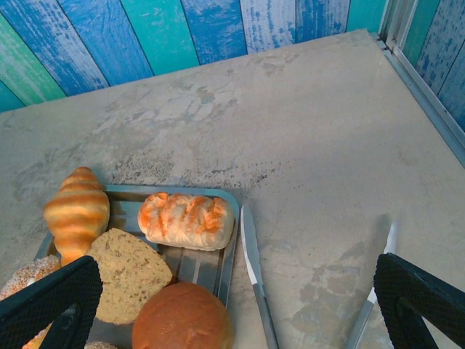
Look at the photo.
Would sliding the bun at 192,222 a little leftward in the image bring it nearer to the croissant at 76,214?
yes
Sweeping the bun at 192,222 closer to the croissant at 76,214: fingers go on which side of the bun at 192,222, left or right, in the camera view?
right
